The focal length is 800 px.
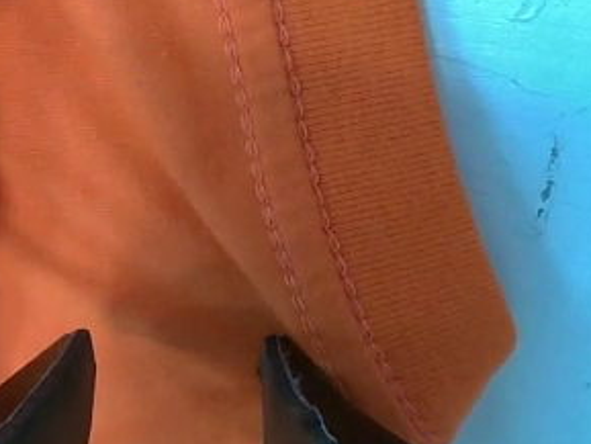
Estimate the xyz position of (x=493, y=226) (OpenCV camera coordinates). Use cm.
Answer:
(3.0, 0.1, 12.5)

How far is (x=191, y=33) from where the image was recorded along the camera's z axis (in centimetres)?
12.4

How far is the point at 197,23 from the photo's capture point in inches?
4.83

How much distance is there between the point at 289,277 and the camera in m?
0.13

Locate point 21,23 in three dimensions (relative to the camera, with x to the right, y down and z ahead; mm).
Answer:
(-48, -35, 138)

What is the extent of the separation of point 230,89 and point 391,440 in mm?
59

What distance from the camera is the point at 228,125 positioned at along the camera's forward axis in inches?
4.99

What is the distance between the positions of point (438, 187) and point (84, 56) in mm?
63

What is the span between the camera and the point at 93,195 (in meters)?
0.14

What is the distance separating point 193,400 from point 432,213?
0.06 m

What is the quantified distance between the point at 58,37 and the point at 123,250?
40 mm

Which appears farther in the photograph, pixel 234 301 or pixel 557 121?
pixel 234 301

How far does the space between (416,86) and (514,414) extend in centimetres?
5.8

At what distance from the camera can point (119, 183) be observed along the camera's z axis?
0.14 metres

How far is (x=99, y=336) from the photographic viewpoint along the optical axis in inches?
6.21

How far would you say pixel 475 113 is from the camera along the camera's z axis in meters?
0.12

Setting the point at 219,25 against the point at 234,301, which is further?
the point at 234,301

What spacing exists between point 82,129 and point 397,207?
58 mm

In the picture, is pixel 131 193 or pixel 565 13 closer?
pixel 565 13

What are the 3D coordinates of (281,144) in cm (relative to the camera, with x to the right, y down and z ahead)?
(-0.2, -1.2, 12.4)

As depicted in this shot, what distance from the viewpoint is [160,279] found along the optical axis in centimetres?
14.7
